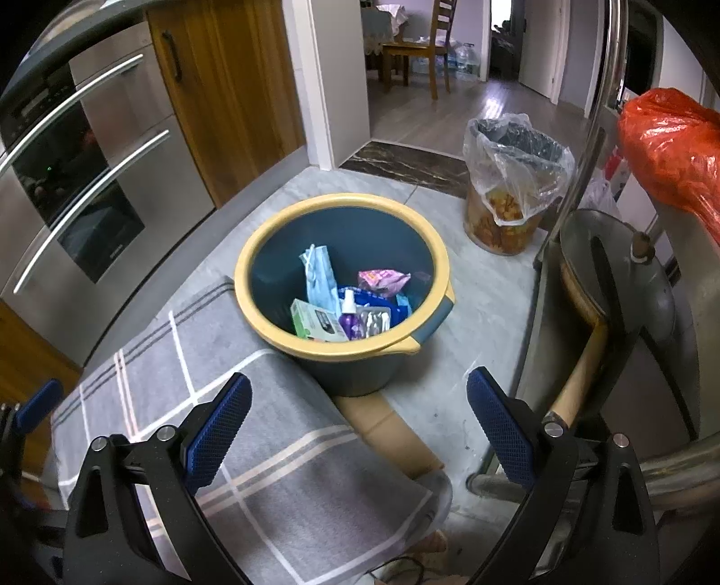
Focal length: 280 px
What does the pink wrapper seen at 386,283 measure lengthwise?
Options: 40 mm | 72 mm | 22 mm
72 mm
Distance, the blue face mask seen at 321,283 to the small purple bottle seen at 348,319?
Options: 105 mm | 73 mm
73 mm
What's the actual width across the pink wrapper seen at 386,283?
Options: 17 mm | 44 mm | 70 mm | 27 mm
44 mm
